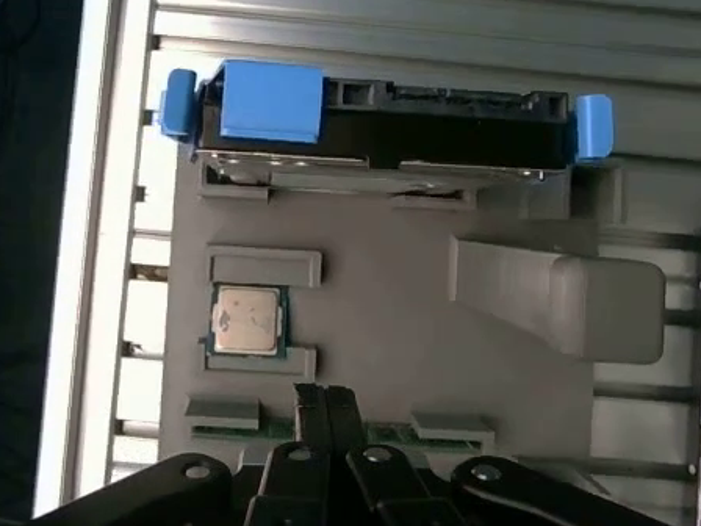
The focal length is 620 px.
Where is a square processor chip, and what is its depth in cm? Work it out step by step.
Location: (246, 313)
Edge pixels: (212, 320), (282, 320)
Size in pixels = 282 - 212 = 70 px
Actual size ≈ 3.4 cm
Depth = focal length * actual size / size in pixels = 620 * 3.4 / 70 = 30.1 cm
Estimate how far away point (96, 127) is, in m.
0.319
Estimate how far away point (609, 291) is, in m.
0.175
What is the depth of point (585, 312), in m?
0.175
